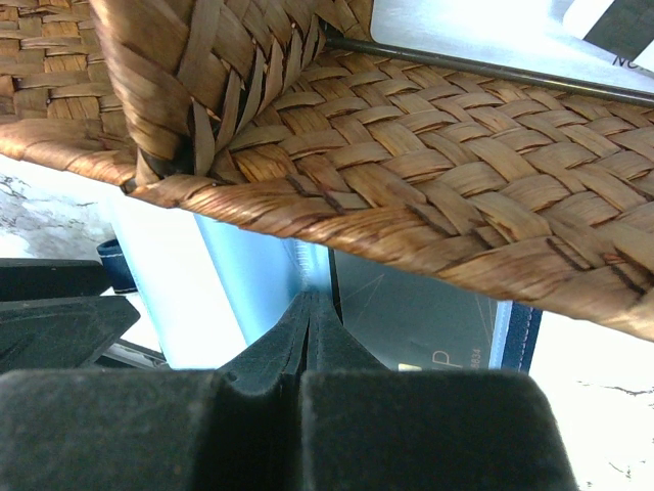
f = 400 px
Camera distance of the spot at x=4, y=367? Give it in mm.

127mm or so.

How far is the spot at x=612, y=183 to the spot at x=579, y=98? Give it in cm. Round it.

The distance is about 4cm.

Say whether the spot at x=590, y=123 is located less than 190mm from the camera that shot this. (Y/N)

Y

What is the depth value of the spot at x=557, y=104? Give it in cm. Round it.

Looks like 9cm.

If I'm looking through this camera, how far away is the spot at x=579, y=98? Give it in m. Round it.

I'd say 0.10m.

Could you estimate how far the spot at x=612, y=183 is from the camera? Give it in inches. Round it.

It's roughly 3in from the lens.

